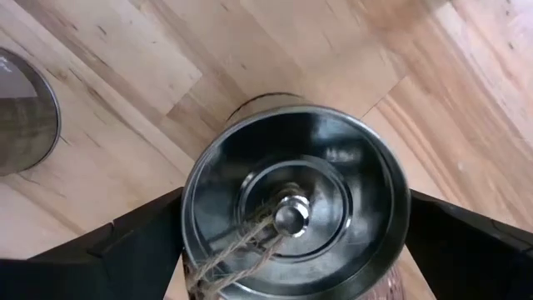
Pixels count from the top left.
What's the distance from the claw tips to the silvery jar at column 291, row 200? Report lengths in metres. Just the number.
0.02
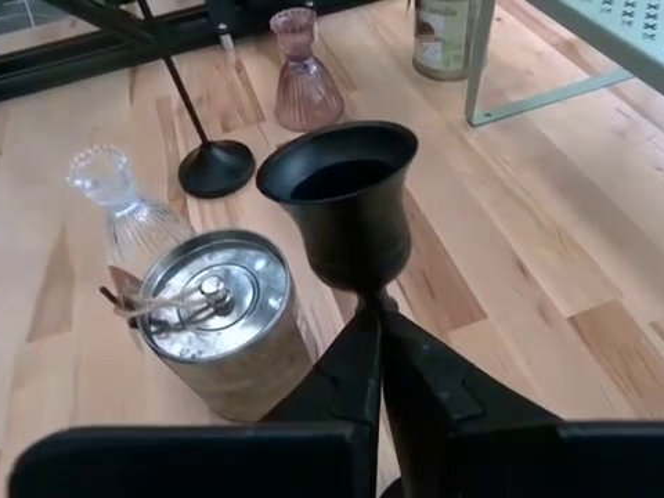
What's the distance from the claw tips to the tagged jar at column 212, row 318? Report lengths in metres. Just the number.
0.12
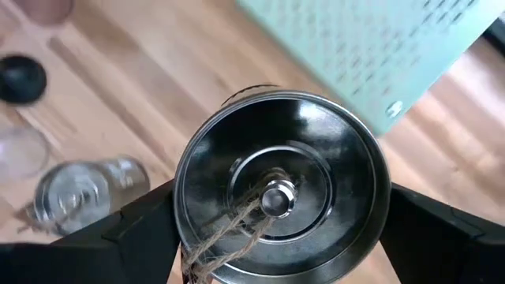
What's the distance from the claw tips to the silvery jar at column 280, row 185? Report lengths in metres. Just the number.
0.03
